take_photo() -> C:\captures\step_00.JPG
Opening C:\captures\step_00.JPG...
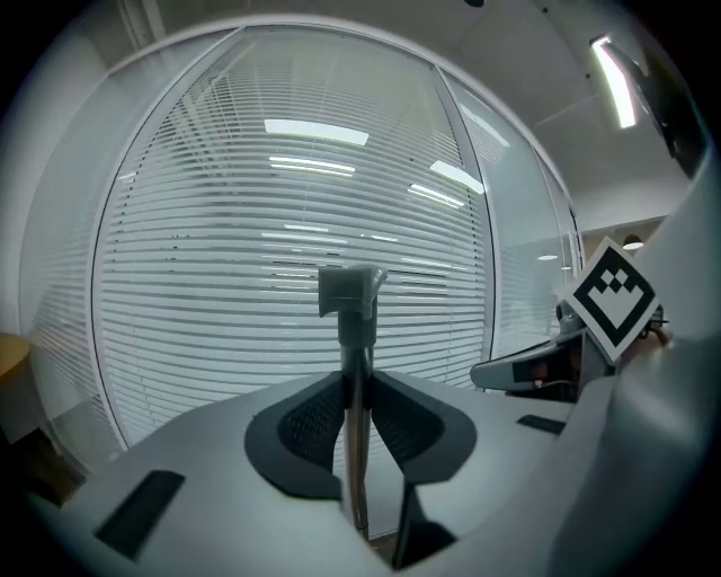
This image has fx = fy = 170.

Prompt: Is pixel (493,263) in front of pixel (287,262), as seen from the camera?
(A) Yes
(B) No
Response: B

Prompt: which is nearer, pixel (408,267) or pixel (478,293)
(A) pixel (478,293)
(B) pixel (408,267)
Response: B

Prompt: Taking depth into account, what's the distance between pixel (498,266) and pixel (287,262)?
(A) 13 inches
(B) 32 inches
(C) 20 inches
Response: C

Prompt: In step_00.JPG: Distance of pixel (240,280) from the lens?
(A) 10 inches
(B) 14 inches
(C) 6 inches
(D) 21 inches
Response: A

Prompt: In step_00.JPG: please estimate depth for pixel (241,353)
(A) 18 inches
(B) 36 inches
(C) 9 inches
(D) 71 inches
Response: C

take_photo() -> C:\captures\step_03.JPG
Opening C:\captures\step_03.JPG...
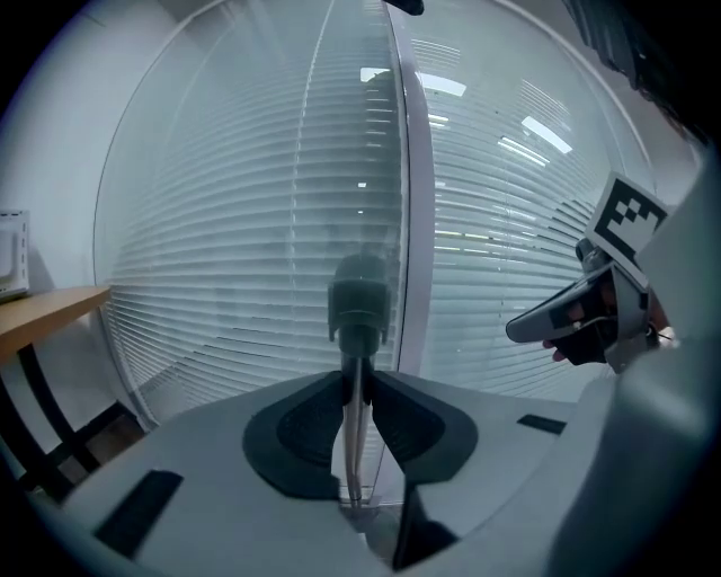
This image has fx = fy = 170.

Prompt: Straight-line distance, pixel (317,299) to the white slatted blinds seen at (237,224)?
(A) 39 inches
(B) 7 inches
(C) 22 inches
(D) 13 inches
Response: B

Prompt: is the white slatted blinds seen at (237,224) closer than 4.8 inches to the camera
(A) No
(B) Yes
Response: A

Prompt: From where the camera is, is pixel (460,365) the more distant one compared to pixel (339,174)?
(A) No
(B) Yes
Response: B

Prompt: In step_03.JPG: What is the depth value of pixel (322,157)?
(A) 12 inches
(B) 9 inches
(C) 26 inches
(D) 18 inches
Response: B

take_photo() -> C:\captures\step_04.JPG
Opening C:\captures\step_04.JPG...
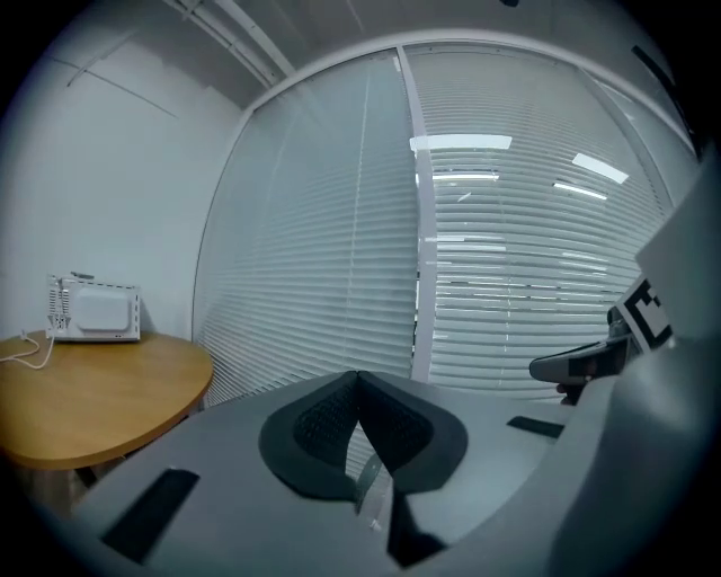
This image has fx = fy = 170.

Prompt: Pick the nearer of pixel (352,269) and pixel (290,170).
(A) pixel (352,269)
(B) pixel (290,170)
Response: A

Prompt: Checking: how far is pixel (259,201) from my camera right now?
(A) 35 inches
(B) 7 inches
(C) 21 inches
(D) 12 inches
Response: C

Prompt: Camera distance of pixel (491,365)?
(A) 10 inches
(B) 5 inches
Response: A

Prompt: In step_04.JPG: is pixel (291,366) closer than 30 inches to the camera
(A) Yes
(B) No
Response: A

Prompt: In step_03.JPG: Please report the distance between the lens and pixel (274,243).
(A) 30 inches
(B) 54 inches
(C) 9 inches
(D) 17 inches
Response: C

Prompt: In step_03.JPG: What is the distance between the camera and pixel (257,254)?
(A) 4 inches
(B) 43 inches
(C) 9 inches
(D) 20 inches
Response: C

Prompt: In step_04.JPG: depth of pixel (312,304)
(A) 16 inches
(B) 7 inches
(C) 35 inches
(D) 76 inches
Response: A

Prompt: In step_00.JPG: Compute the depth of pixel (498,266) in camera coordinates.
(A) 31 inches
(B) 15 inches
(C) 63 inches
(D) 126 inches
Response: B

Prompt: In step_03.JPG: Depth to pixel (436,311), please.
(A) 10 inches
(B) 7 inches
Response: A

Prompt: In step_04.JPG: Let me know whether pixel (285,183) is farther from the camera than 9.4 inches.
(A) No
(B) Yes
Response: B

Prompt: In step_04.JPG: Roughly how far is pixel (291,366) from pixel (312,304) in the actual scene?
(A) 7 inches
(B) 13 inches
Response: A

